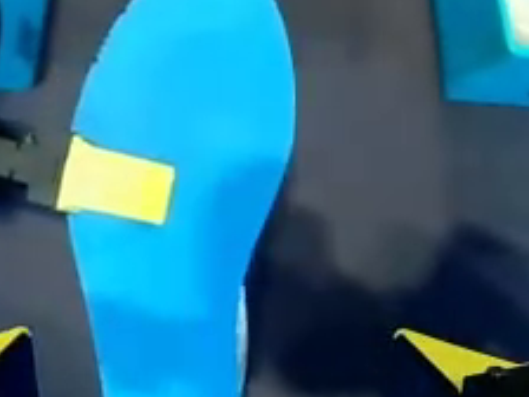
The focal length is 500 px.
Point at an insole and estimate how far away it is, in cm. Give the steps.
Location: (187, 90)
Edges: (73, 215), (252, 244)
Span in the image = √((252 − 73)² + (244 − 215)²) = 181 px
Real span ≈ 6.9 cm
Depth = focal length × real span ÷ span in the image = 500 × 6.9 ÷ 181 = 19.1 cm
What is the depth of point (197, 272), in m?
0.18
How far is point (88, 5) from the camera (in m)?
0.49
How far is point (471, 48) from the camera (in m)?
0.39
